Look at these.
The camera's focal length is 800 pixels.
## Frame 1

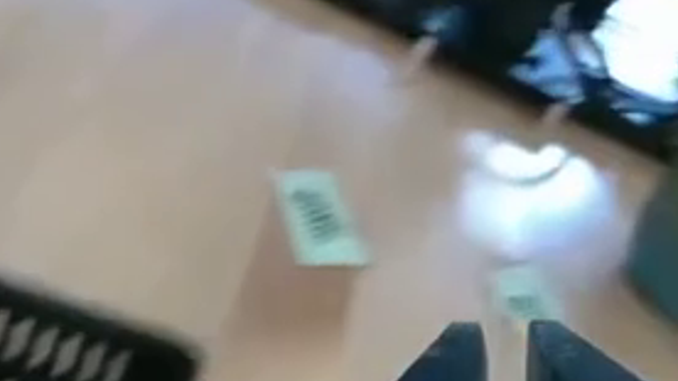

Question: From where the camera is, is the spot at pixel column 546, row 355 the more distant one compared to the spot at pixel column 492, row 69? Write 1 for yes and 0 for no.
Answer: 0

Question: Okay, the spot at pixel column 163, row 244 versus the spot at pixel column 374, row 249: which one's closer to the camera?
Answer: the spot at pixel column 163, row 244

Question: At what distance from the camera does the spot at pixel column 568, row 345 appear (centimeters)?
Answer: 9.4 cm

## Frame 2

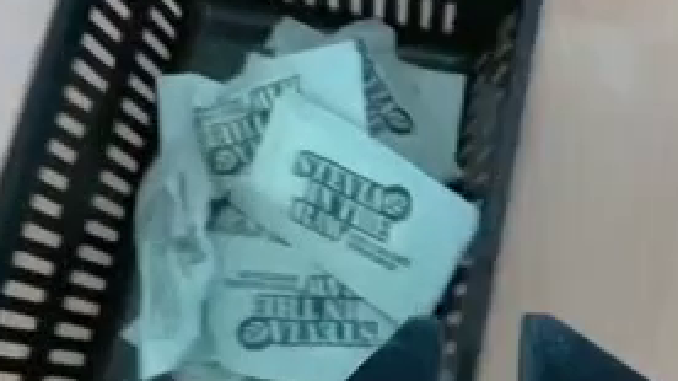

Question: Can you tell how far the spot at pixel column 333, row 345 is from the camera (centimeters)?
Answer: 18.4 cm

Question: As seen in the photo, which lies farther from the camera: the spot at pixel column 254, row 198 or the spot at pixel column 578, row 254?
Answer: the spot at pixel column 578, row 254

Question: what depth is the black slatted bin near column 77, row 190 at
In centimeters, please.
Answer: 20.6 cm

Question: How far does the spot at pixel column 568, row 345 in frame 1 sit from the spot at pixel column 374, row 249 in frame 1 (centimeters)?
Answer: 28.9 cm

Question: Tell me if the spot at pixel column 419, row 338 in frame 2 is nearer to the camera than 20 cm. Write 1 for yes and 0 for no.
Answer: 1

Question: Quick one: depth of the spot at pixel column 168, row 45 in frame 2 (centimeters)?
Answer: 23.7 cm

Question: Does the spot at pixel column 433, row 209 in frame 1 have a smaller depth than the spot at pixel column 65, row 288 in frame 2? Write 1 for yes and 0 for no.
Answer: 0

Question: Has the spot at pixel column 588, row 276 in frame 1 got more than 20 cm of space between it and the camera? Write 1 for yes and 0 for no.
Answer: 1

